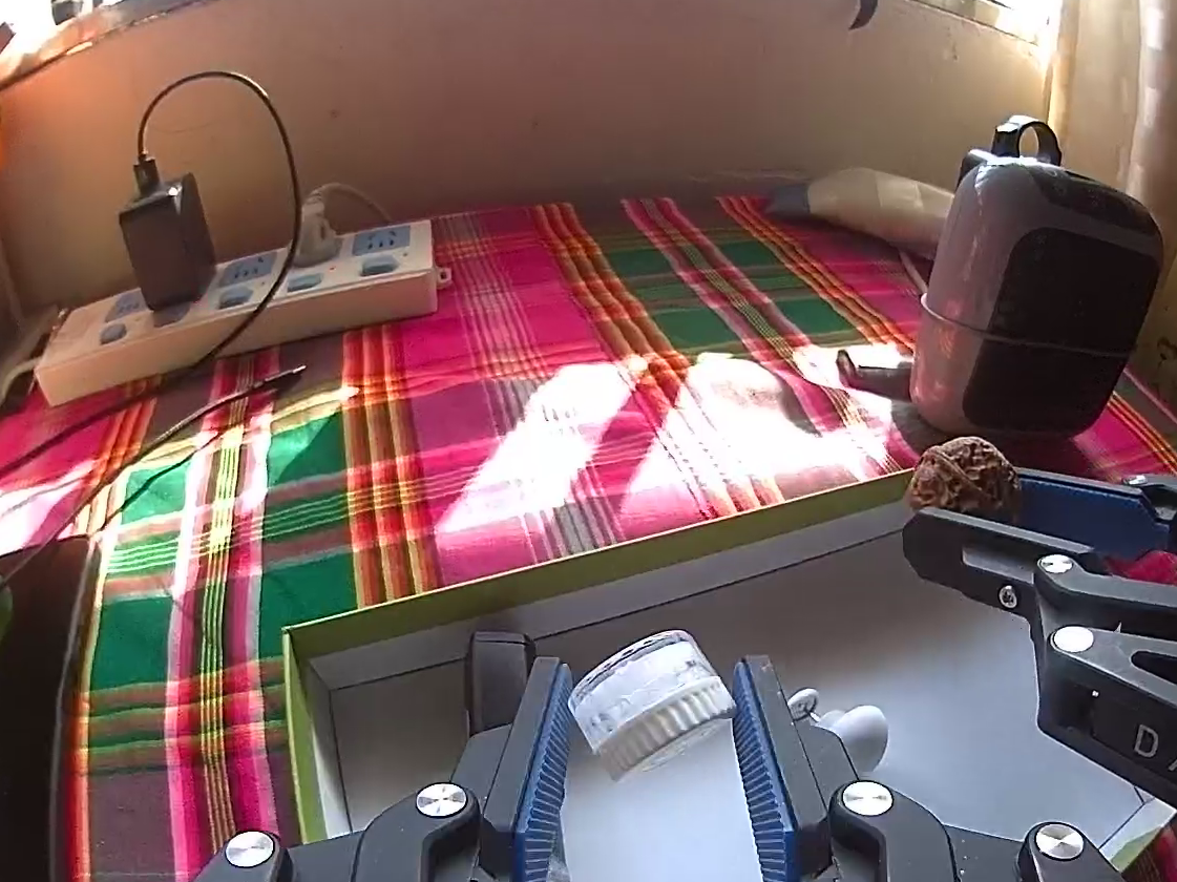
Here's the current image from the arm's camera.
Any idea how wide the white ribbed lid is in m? About 0.025 m.
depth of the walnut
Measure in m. Depth: 0.148 m.
